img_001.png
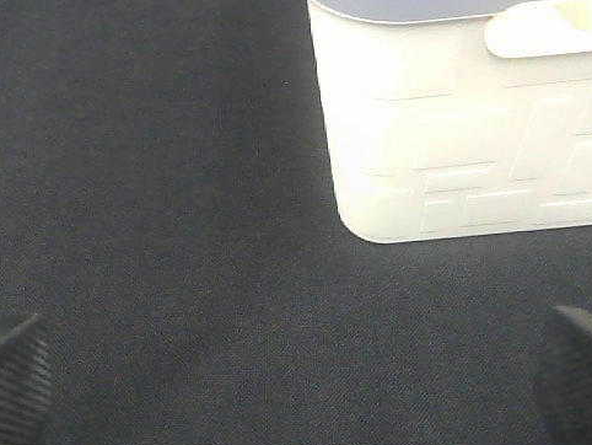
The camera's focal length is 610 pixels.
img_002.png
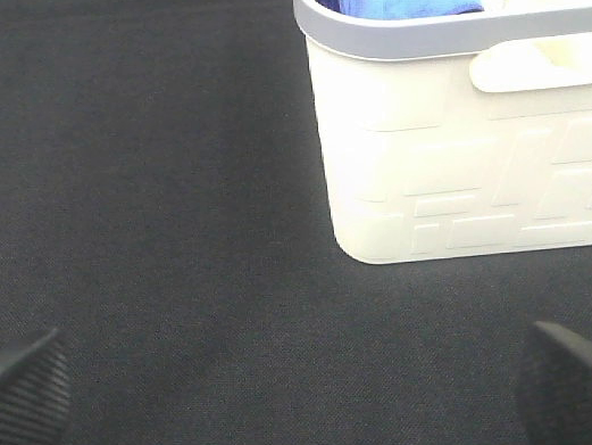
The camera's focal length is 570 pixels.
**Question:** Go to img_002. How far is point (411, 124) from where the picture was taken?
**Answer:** 30.9cm

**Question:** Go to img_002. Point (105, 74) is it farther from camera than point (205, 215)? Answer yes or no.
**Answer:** yes

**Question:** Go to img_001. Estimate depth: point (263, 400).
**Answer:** 37.2cm

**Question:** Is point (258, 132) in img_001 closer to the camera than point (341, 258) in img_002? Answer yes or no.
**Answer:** no

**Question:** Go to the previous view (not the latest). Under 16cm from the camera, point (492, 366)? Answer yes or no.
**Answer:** no

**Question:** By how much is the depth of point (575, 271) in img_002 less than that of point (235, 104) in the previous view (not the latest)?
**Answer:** 11.2cm

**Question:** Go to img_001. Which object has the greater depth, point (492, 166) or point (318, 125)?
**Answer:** point (318, 125)

